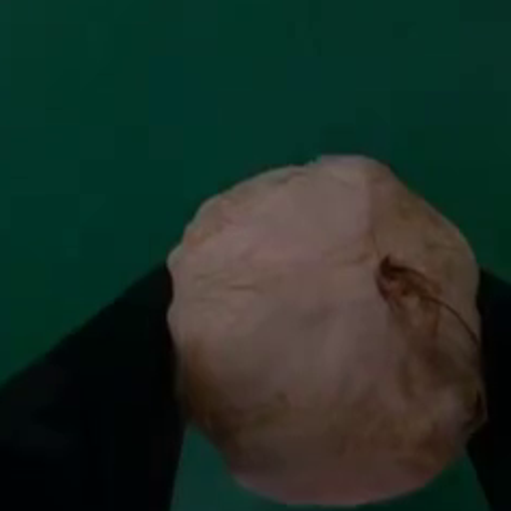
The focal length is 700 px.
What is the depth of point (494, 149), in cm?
21.5
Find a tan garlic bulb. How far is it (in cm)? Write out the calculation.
Position in the image: (322, 328)
Opposite edges: (318, 160), (332, 505)
Size in pixels = sqrt((332 - 318)^2 + (505 - 160)^2) = 345 px
Actual size ≈ 4.2 cm
Distance = focal length * actual size / size in pixels = 700 * 4.2 / 345 = 8.5 cm
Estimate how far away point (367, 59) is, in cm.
22.3
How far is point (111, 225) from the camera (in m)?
0.240
